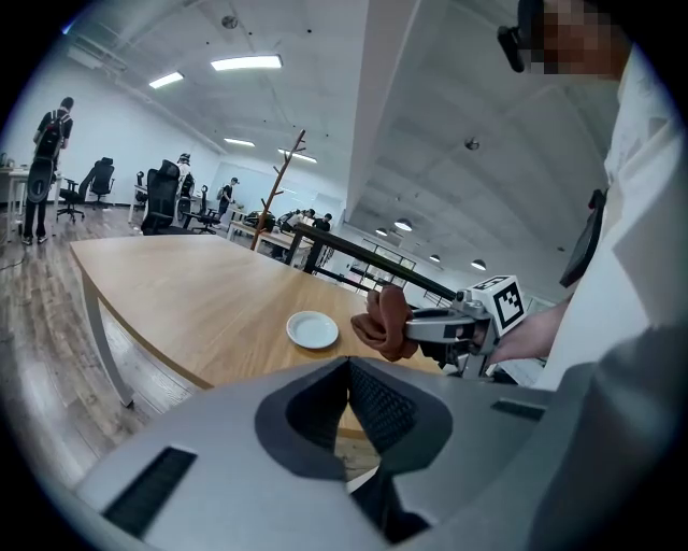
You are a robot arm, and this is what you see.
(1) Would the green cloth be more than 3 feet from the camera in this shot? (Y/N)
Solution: no green cloth visible
(2) Tell me the distance between pixel (434, 210) and pixel (243, 163).
Solution: ~22.4 feet
(3) How much deeper does pixel (433, 167) sit in the image than pixel (370, 338)?
Solution: ~8.9 feet
(4) What is the direct line distance between the plate seen at (312, 329) and pixel (275, 153)?
Solution: ~19.7 feet
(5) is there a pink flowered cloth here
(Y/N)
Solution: N
